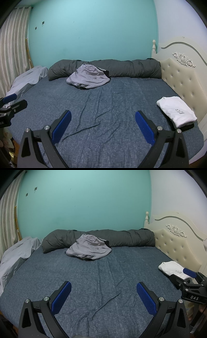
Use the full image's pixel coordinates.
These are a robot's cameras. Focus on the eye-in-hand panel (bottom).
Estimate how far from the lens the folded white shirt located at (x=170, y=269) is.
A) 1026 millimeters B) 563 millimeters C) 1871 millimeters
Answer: B)
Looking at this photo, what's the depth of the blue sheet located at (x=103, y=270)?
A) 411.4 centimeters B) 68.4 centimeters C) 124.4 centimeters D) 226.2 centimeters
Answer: B)
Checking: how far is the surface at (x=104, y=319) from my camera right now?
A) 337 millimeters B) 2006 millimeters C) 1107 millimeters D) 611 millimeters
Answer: A)
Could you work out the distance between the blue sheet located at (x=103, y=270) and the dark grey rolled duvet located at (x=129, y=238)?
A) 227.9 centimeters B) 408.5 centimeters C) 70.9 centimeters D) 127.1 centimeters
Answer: C)
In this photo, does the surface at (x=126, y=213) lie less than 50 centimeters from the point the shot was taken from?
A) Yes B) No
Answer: B)
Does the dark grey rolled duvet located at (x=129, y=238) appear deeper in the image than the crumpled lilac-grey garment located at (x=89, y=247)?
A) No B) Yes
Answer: B)
